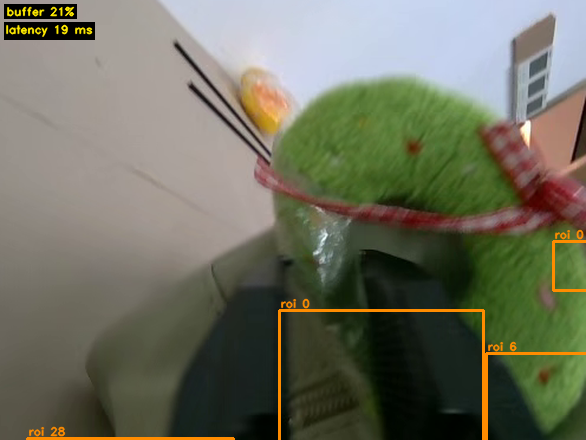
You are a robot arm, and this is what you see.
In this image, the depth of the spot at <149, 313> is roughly 0.133 m.
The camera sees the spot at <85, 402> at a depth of 0.137 m.
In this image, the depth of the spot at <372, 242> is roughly 0.095 m.
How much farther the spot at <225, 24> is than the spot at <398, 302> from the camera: 0.559 m.
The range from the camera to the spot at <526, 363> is 0.082 m.
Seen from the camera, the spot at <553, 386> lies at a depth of 0.080 m.
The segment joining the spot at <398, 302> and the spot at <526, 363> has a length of 0.027 m.
